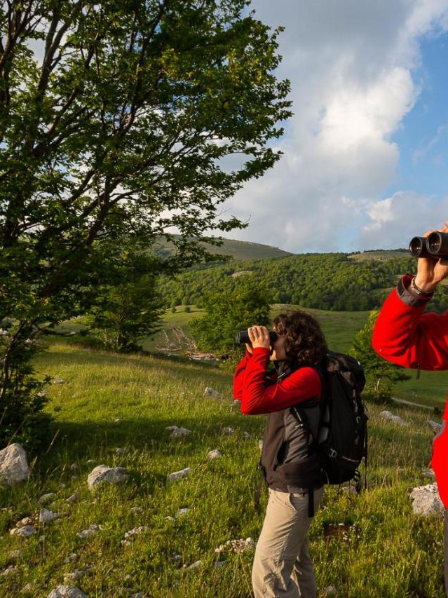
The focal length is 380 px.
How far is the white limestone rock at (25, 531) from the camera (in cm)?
461.3
